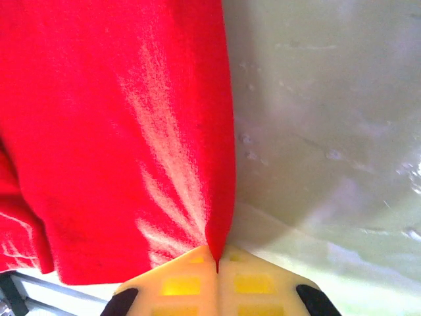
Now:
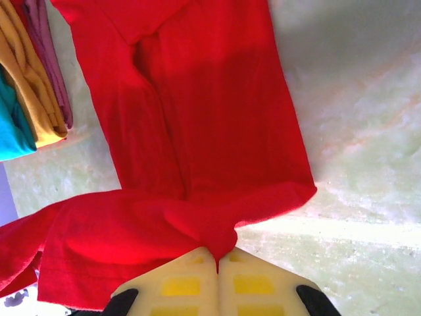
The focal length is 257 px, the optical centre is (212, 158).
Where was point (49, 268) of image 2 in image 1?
moved
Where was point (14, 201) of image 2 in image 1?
out of view
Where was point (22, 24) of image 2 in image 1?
out of view
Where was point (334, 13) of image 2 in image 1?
out of view
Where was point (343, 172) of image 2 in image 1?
out of view
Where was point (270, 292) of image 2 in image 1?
on the gripper
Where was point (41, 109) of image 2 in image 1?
out of view
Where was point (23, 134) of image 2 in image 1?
out of view
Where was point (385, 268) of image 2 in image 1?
out of view
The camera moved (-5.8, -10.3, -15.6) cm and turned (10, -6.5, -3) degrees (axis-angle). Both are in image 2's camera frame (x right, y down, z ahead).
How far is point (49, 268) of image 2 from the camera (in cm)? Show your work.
Match in image 1: it moved, so can't triangulate
Depth: about 14.0 cm
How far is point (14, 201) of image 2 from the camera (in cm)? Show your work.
Match in image 1: out of view, so can't triangulate
Depth: about 53.2 cm
